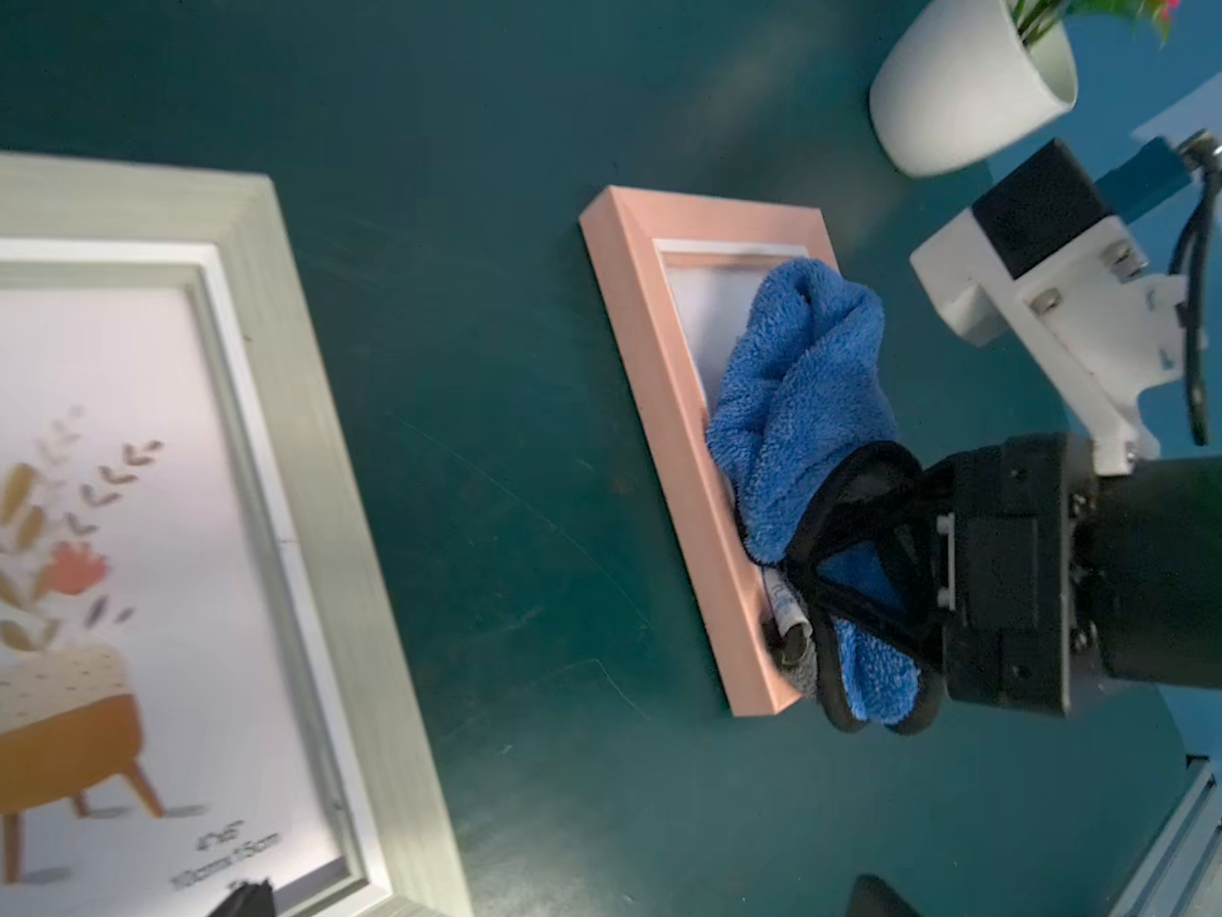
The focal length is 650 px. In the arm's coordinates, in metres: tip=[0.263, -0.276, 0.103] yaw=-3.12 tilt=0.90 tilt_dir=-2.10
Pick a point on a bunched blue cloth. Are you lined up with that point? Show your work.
Bunched blue cloth: at (802, 394)
Going straight down, the gripper lands at: (378, 782)
Gap right in the image ~ 0.128 m
Gap up in the image ~ 0.112 m
Image right, in the arm's axes = (cos(yaw), sin(yaw)) = (cos(-3.12), sin(-3.12)) = (-1.000, -0.022)
Image up, in the arm's axes = (-sin(yaw), cos(yaw)) = (0.022, -1.000)
Move = gap right * image right + gap up * image up = 0.128 * (-1.000, -0.022) + 0.112 * (0.022, -1.000) = (-0.126, -0.115) m
Target = tip + move = (0.263, -0.276) + (-0.126, -0.115) = (0.137, -0.391) m
Distance to move = sqrt((-0.126)**2 + (-0.115)**2) = 0.171 m
Lined up (within 0.02 m)? 0.171 >= 0.02, so no
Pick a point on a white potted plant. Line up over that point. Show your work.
White potted plant: at (963, 79)
Going straight down, the gripper lands at: (378, 782)
Gap right in the image ~ 0.280 m
Gap up in the image ~ 0.313 m
Image right, in the arm's axes = (cos(yaw), sin(yaw)) = (cos(-3.12), sin(-3.12)) = (-1.000, -0.022)
Image up, in the arm's axes = (-sin(yaw), cos(yaw)) = (0.022, -1.000)
Move = gap right * image right + gap up * image up = 0.280 * (-1.000, -0.022) + 0.313 * (0.022, -1.000) = (-0.273, -0.319) m
Target = tip + move = (0.263, -0.276) + (-0.273, -0.319) = (-0.010, -0.595) m
Distance to move = sqrt((-0.273)**2 + (-0.319)**2) = 0.420 m
Lined up already (within 0.02 m)? 0.420 >= 0.02, so no
